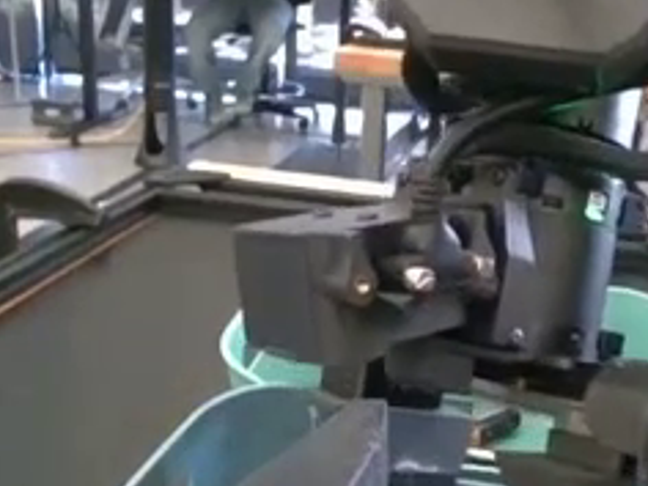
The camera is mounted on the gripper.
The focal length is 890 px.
Operator: What's the z-distance of the point at (23, 133) from the camera? Tell me briefly.
Robot: 4.11 metres or so.
Operator: Let me know the depth of the point at (580, 201). Tell me briefly.
Robot: 0.22 metres from the camera.
Operator: State how much farther from the camera the point at (122, 100) is than the point at (23, 275). Tell me briefly.
Robot: Roughly 3.53 metres farther from the camera.
Operator: Let me know the depth of the point at (81, 138). Tell me briefly.
Robot: Estimated at 4.02 metres.
Operator: What's the 3D distance the point at (122, 100) to the point at (237, 127)? Tell me briefly.
Robot: About 0.60 metres, straight-line.
